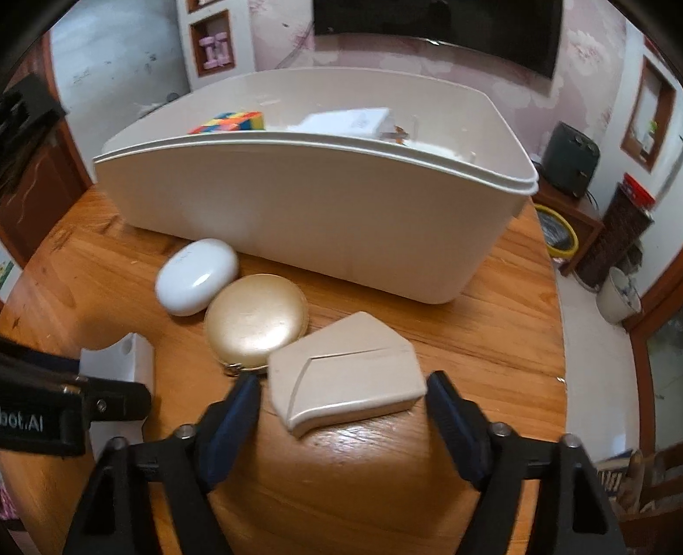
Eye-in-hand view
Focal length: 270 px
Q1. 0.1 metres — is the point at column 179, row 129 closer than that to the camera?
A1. No.

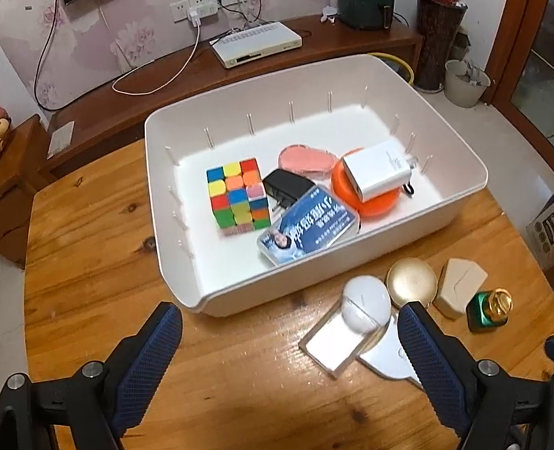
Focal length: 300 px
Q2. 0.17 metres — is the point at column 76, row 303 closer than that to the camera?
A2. No.

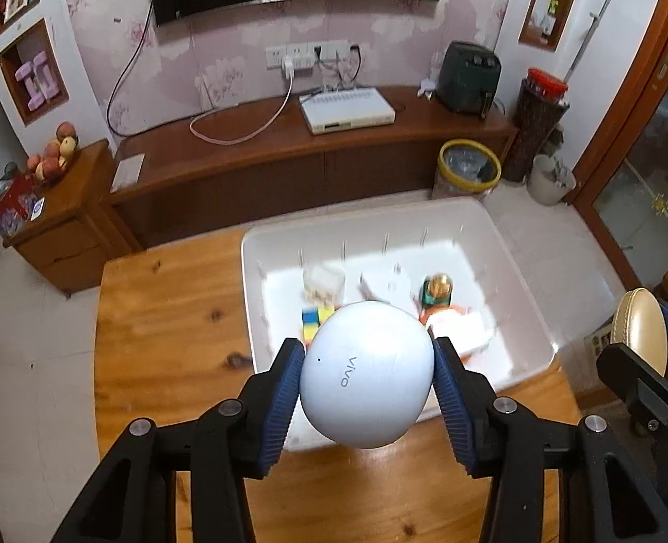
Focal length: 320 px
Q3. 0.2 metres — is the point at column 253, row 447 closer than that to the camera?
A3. Yes.

